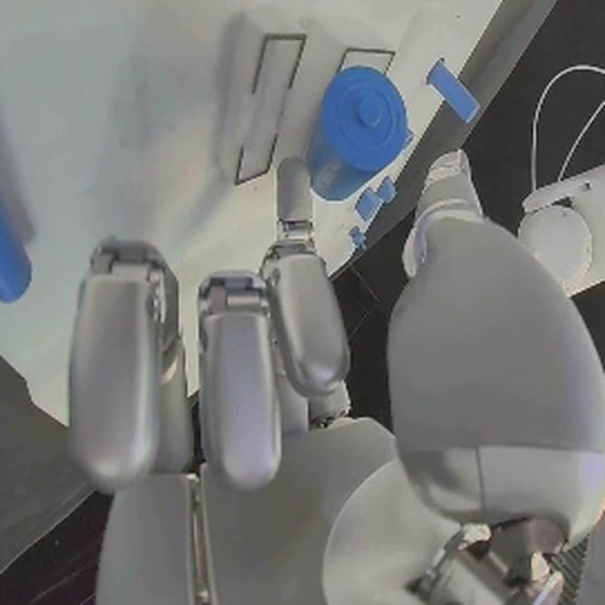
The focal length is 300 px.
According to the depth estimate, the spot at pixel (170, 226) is 126 mm from the camera.
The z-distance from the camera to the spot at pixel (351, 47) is 96 mm.
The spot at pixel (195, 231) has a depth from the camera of 142 mm.
